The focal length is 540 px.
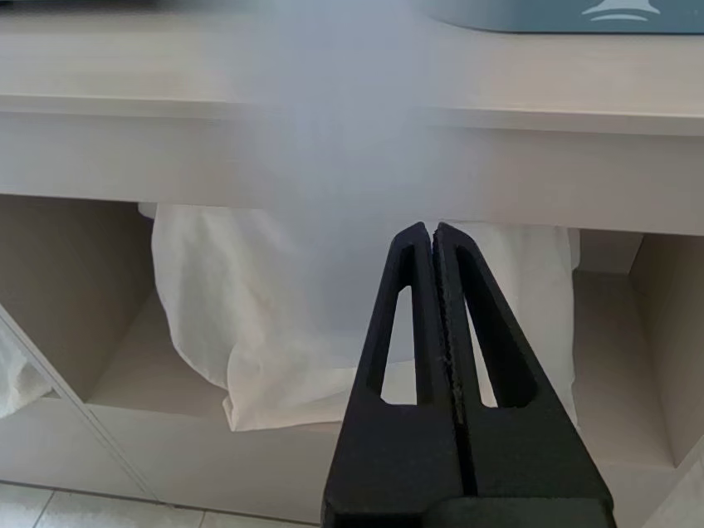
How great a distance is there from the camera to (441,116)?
36.7 cm

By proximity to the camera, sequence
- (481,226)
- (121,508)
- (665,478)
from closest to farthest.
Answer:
(481,226), (665,478), (121,508)

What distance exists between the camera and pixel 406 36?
444 mm

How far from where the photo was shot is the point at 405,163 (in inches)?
15.95

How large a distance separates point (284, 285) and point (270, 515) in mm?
589

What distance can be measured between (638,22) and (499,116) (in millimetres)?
166

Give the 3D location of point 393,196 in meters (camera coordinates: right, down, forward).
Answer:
(0.033, -0.054, 0.432)

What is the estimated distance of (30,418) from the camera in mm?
887

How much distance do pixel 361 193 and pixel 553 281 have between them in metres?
0.318

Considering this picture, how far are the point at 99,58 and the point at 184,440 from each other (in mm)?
596

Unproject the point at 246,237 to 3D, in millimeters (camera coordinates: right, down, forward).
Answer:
(-125, -32, 643)

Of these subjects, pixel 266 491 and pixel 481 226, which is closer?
pixel 481 226

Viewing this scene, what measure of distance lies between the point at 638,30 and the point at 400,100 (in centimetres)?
21.3

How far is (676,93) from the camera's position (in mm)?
356

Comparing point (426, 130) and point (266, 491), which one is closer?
point (426, 130)

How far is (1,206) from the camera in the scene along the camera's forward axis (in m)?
0.651

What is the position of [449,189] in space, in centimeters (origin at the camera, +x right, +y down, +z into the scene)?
(7.5, -5.8, 41.6)

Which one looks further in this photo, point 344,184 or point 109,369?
point 109,369

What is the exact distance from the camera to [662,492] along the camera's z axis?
2.409 ft

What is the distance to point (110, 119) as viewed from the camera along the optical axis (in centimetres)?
42.2

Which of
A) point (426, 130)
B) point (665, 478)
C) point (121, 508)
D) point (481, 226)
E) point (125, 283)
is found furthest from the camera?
point (121, 508)

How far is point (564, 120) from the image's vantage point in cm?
35.3

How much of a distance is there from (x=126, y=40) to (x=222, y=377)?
48.0 cm
